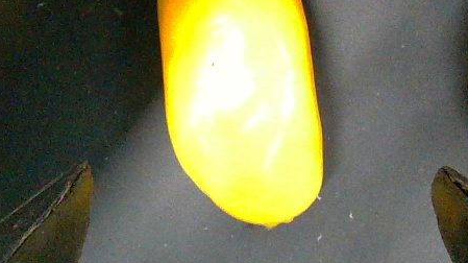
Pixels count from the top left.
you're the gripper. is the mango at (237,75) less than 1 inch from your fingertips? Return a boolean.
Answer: False
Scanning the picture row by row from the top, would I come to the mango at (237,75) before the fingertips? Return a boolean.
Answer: True
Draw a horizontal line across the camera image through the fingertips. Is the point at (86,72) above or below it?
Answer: Above
